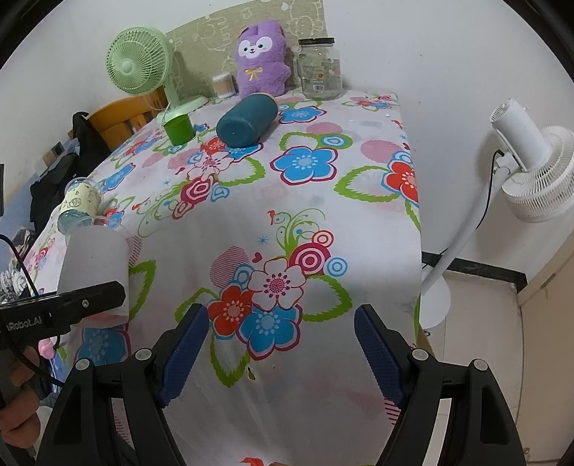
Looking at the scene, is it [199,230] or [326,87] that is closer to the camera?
[199,230]

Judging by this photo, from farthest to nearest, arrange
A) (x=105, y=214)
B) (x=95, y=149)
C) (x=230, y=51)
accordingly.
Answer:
(x=95, y=149)
(x=230, y=51)
(x=105, y=214)

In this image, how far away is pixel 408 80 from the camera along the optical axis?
0.425m

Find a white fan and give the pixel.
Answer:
(538, 167)

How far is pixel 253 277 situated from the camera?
0.556ft

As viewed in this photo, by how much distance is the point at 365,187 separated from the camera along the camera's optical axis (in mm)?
220

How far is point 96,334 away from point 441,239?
971 millimetres

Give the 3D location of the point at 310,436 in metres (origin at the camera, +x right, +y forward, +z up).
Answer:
(0.014, 0.091, -0.113)

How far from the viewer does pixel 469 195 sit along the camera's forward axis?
57.0cm

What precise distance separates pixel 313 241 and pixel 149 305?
14.9cm

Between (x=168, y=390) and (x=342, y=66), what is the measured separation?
0.648 meters

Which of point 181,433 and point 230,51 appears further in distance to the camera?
point 230,51

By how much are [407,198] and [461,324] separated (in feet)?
2.937

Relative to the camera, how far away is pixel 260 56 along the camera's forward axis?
0.421 metres

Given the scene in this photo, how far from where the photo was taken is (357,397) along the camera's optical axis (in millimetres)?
104

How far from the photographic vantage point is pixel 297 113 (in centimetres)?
38.4

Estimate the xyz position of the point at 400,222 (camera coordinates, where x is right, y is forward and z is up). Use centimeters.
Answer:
(9.9, 18.5, 1.1)

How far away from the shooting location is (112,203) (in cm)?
29.4
